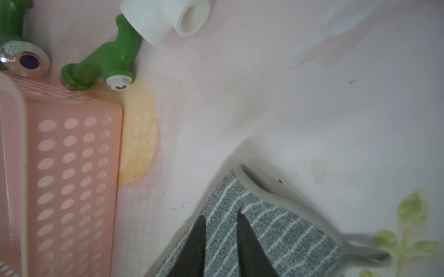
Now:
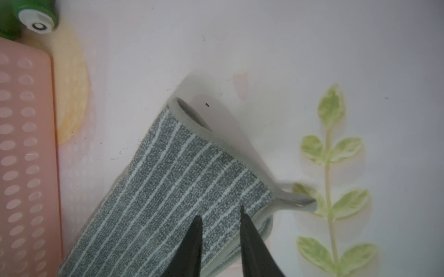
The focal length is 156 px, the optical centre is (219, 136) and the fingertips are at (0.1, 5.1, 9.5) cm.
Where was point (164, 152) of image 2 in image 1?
[228, 213]
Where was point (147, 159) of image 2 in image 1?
[211, 220]
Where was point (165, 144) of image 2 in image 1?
[229, 206]
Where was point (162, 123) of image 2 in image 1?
[229, 189]
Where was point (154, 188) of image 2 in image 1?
[219, 245]
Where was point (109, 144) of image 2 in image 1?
[171, 196]
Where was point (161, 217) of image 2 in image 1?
[226, 271]
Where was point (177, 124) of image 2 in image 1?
[245, 192]
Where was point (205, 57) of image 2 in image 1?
[283, 138]
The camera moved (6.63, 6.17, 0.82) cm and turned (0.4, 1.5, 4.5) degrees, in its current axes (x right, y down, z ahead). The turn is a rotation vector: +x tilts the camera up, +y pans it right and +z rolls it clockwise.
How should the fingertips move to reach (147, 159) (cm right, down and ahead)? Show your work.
In image 1: (211, 220)
Lens distortion: small
With the camera's turn undone = (211, 220) rotated by (-0.4, -1.5, -4.5) degrees = (214, 222)
Disparity in x = 214 - 147 = 67 px
Pixels from centre = 214 - 219 = -5 px
Depth = (focal length · move right - pixels from centre · move ahead) / disparity = (156 · 6.63 - (-5) · 0.82) / 67 = (1034.28 - (-4.1)) / 67 = 1038.38 / 67 = 15.5 cm
Right of the camera ≈ -7.2 cm
Down from the camera ≈ 2.1 cm
From the fingertips = (right, down, depth) - fingertips = (-7.2, 2.1, 15.5) - (0.1, 5.1, 9.5) = (-7.3, -3.0, 6.0) cm
If I closed now, would that point be between the fingertips? no
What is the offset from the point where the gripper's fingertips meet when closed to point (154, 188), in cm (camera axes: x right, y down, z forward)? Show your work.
In image 1: (219, 245)
Lens distortion: small
With the camera's turn undone = (219, 245) rotated by (-0.4, -1.5, -4.5) degrees = (224, 246)
Disparity in x = 224 - 154 = 70 px
Pixels from centre = 224 - 219 = 5 px
Depth = (focal length · move right - pixels from centre · move ahead) / disparity = (156 · 6.63 - 5 · 0.82) / 70 = (1034.28 - 4.1) / 70 = 1030.18 / 70 = 14.7 cm
Right of the camera ≈ -6.2 cm
Down from the camera ≈ 4.6 cm
From the fingertips = (right, down, depth) - fingertips = (-6.2, 4.6, 14.7) - (0.1, 5.1, 9.5) = (-6.3, -0.5, 5.2) cm
If I closed now, would that point be between the fingertips? no
